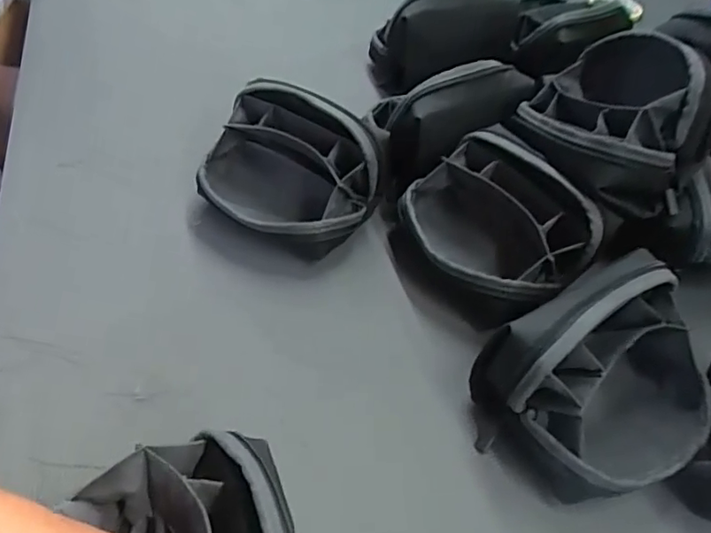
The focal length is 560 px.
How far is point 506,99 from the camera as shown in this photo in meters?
0.59

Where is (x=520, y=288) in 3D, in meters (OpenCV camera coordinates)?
(0.143, 0.019, 0.493)

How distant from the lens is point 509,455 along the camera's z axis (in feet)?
1.44

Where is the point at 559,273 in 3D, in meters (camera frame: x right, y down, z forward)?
(0.182, 0.006, 0.506)

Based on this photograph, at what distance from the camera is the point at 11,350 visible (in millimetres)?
464

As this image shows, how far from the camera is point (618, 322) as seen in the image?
0.46 metres

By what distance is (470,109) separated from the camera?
582mm

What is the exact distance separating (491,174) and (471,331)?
0.15 m

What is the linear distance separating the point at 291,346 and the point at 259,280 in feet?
0.27

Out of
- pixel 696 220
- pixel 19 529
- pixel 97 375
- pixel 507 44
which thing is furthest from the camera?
pixel 507 44

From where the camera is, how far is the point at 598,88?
1.928 ft

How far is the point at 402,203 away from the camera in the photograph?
1.821 ft

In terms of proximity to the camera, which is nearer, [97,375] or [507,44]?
[97,375]

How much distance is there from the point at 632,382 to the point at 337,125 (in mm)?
351

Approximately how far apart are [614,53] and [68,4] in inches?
37.31

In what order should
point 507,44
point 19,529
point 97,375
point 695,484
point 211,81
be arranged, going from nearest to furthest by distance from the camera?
point 19,529
point 695,484
point 97,375
point 507,44
point 211,81

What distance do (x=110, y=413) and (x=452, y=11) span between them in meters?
0.58

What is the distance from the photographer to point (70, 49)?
41.16 inches

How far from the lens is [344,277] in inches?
21.54

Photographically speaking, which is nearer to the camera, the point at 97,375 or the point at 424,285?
the point at 97,375

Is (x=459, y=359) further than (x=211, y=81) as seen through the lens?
No

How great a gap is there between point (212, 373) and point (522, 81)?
42.7 cm

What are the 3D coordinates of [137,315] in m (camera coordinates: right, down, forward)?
(-0.196, 0.044, 0.504)
